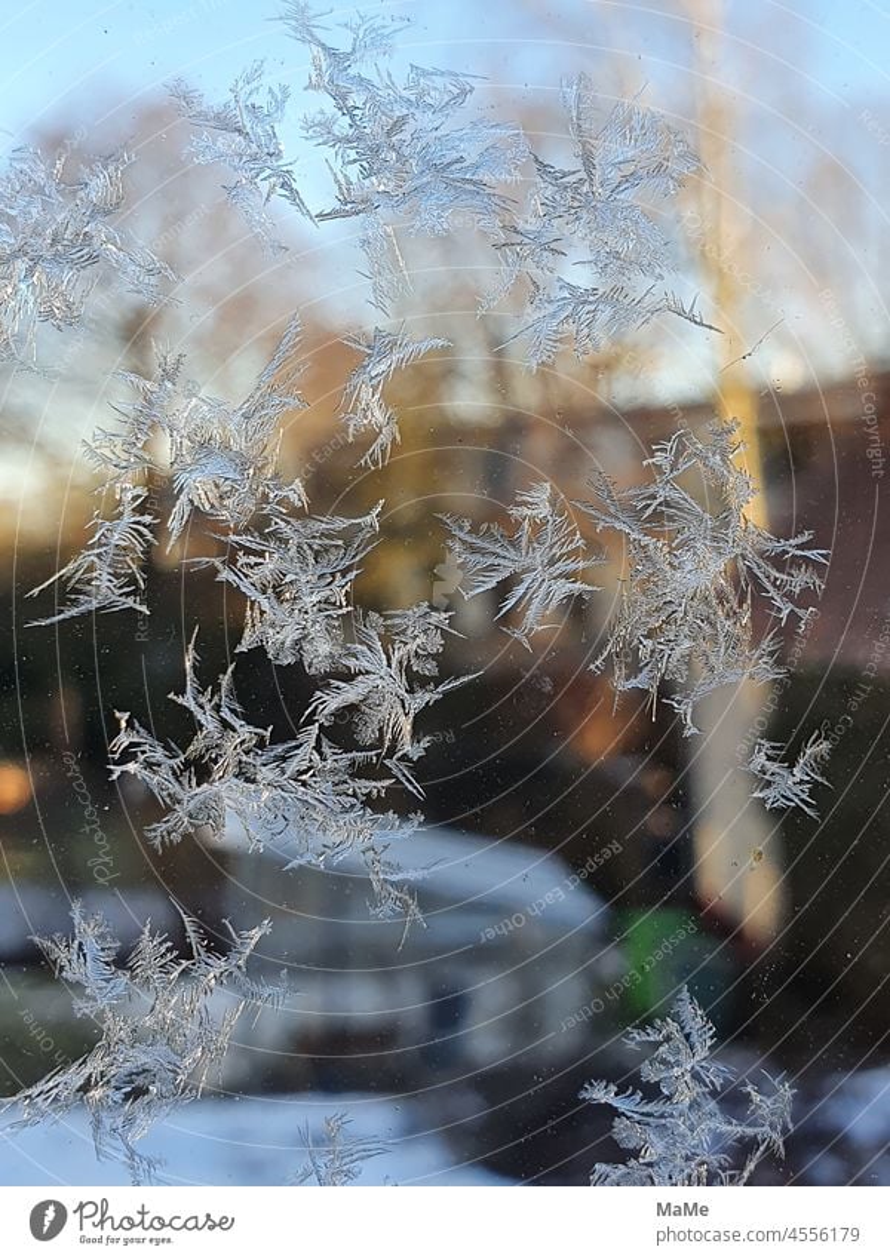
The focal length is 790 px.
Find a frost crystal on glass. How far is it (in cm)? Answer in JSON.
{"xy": [267, 788], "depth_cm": 8.2}
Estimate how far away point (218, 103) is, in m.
0.082
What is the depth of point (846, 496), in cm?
8.5
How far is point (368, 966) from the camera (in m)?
0.085
